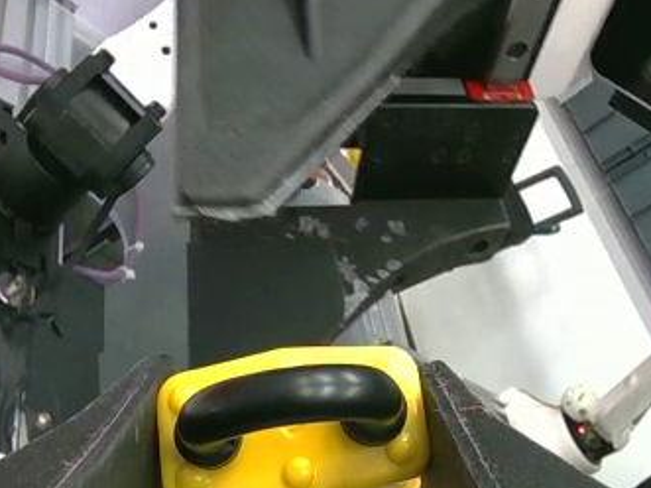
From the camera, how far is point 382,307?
0.991 meters

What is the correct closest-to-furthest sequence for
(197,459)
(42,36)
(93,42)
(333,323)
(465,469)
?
(465,469), (197,459), (333,323), (42,36), (93,42)

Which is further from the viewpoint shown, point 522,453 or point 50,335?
point 50,335

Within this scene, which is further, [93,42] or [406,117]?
[93,42]

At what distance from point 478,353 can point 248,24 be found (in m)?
2.168

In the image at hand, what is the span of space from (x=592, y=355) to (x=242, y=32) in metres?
2.058

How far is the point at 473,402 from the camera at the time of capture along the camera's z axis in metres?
0.116

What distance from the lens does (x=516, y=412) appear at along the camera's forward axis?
101.9 centimetres

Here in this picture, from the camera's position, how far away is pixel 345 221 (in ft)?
0.779

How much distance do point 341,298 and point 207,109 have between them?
0.105 m

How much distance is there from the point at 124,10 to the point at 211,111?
0.763m

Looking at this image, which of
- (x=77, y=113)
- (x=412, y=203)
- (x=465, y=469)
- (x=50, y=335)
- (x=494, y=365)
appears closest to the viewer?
(x=465, y=469)

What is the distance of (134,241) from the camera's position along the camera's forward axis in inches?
26.88

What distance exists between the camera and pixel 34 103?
1.760ft

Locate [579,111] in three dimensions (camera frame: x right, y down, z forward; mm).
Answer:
(916, -477, 2793)

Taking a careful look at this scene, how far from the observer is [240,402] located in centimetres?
11.4

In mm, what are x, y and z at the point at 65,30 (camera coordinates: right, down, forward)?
(-262, -215, 786)

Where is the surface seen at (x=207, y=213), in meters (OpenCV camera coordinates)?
(-0.018, -0.005, 0.118)

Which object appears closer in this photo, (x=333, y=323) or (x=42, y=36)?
(x=333, y=323)

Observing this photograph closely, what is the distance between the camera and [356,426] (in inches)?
4.86

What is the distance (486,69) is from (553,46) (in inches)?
0.83

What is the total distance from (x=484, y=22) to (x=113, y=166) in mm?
360

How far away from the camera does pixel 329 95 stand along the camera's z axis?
13.0cm
